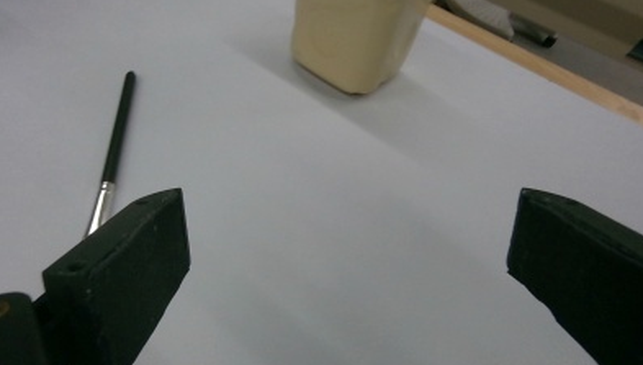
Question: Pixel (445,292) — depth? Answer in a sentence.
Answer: The distance between the lens and pixel (445,292) is 195 millimetres.

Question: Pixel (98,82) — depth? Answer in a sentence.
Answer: The distance between the lens and pixel (98,82) is 240 millimetres.

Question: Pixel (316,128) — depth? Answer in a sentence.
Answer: The distance between the lens and pixel (316,128) is 255 millimetres.

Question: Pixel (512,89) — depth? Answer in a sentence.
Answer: The distance between the lens and pixel (512,89) is 344 millimetres.

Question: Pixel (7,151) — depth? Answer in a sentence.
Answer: The distance between the lens and pixel (7,151) is 193 millimetres.

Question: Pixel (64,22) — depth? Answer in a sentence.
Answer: The distance between the lens and pixel (64,22) is 273 millimetres.

